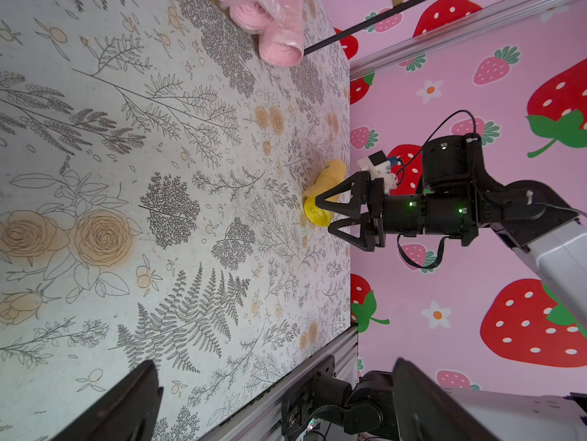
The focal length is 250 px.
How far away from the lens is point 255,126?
1.108 ft

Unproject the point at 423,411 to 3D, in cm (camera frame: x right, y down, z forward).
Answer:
(3.9, 5.4, 7.5)

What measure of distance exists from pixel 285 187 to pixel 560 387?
0.658 m

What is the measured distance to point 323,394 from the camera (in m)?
0.423

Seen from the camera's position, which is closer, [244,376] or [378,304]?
[244,376]

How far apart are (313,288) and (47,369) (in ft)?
1.262

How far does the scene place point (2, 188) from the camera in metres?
0.131

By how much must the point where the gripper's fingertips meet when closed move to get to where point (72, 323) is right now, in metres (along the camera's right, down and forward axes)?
(-0.142, 0.010, 0.060)

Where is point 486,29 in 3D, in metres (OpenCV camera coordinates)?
(0.466, -0.432, 0.640)

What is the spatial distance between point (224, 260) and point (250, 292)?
0.063 meters

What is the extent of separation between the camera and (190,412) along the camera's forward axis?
22.5cm

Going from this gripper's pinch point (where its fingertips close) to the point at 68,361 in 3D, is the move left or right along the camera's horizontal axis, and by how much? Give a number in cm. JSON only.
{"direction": "left", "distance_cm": 14.2}

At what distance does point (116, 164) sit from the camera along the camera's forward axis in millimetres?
183

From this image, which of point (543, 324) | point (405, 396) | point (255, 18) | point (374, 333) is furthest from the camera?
point (374, 333)

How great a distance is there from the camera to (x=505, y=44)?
624 millimetres

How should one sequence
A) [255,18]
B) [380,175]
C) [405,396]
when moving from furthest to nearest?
[380,175]
[255,18]
[405,396]

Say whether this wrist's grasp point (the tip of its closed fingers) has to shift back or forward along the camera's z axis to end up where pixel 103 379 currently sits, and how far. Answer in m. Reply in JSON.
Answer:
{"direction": "forward", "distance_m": 0.072}

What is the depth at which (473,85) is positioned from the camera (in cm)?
64.6

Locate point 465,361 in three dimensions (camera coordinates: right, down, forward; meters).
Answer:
(0.396, 0.306, 0.581)

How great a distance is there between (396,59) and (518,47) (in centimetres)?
26.3

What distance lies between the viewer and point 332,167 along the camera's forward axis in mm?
499

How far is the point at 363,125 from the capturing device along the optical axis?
76.6 cm

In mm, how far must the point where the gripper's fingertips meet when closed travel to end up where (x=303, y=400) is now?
374

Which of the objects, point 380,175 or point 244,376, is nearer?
point 244,376

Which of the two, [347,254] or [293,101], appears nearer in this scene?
[293,101]

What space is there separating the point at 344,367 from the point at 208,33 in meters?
0.649

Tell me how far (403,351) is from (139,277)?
2.198 feet
